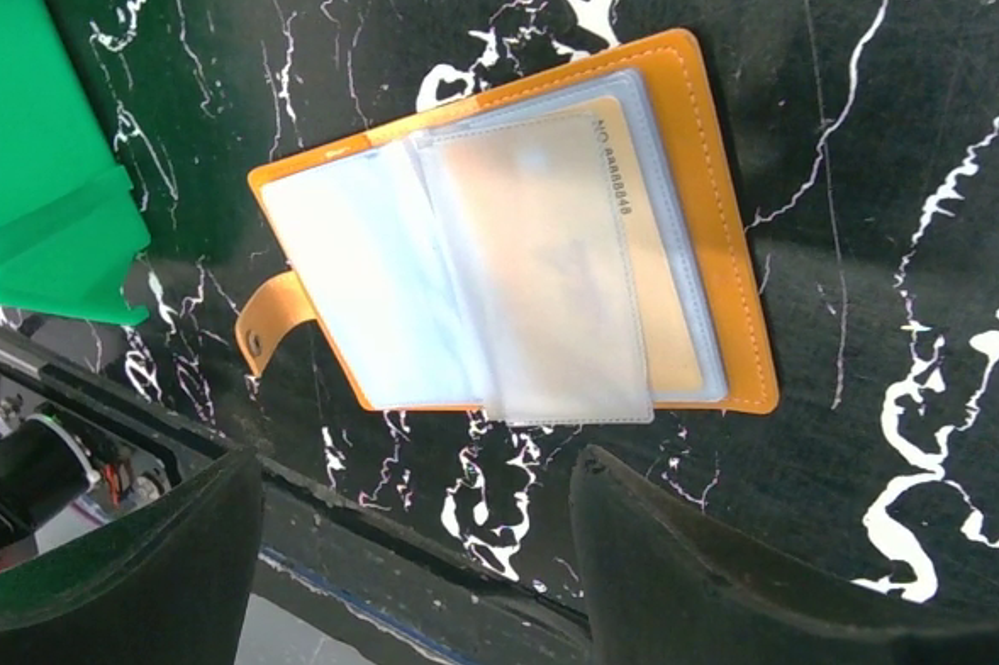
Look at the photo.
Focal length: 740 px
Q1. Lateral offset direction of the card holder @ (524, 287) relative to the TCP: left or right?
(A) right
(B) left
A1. (A) right

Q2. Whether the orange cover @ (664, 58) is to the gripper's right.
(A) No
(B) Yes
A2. (B) Yes

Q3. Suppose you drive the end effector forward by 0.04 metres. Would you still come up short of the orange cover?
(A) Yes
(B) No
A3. (A) Yes

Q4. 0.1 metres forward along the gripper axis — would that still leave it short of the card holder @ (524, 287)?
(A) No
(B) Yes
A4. (A) No

